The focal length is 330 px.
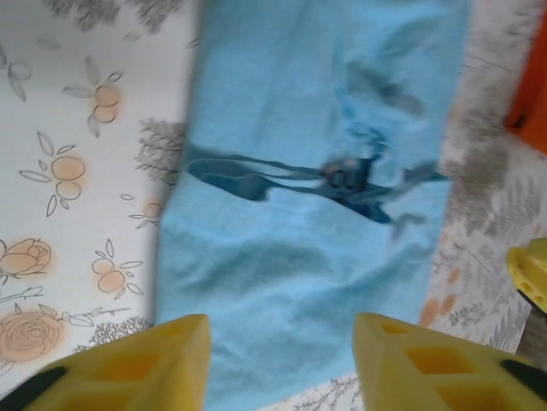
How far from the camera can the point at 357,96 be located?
209 millimetres

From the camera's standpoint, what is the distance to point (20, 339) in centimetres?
15.5

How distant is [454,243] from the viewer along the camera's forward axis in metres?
0.36

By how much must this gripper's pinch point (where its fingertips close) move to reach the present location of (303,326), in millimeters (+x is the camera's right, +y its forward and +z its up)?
(18, 152, -55)

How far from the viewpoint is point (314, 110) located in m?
0.20

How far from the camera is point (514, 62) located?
13.10 inches

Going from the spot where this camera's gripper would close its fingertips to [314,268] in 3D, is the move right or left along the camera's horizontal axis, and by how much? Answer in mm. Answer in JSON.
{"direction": "right", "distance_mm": 24}

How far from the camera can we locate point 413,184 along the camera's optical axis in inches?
10.37

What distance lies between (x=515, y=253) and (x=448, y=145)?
10.8cm

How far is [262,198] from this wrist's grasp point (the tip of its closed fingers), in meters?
0.10

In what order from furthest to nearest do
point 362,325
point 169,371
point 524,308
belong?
point 524,308 → point 362,325 → point 169,371

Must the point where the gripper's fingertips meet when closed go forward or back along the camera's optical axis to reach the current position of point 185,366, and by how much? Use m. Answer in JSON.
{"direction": "back", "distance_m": 0.022}

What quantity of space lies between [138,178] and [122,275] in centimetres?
5.2

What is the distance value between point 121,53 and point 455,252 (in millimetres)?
371

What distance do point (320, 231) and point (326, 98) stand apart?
0.08 meters

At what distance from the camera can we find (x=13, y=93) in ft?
0.43

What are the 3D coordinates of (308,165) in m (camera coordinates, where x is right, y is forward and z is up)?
(0.020, 0.205, 0.025)

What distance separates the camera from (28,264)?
0.489 ft

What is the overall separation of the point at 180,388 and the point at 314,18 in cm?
19.2

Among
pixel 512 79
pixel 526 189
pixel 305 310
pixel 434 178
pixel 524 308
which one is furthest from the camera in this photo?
pixel 524 308

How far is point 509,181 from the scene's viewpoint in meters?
0.40

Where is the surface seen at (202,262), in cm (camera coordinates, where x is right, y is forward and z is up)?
(-4.2, 19.2, -3.2)

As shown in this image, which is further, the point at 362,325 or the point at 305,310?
the point at 305,310

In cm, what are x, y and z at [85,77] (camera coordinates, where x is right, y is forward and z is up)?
(-8.2, 14.2, 5.5)

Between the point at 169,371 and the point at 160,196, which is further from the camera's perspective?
the point at 160,196

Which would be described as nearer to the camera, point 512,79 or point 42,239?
point 42,239

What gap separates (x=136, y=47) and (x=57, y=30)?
30 millimetres
